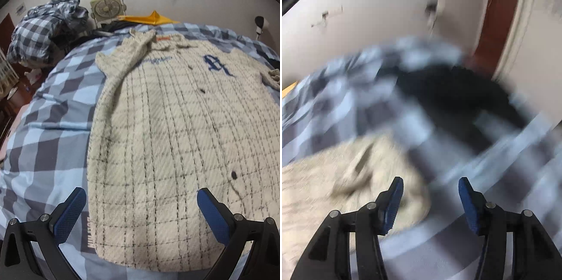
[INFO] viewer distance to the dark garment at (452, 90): 278 mm
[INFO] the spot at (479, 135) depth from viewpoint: 235 mm
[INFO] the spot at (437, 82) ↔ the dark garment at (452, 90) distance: 42 mm
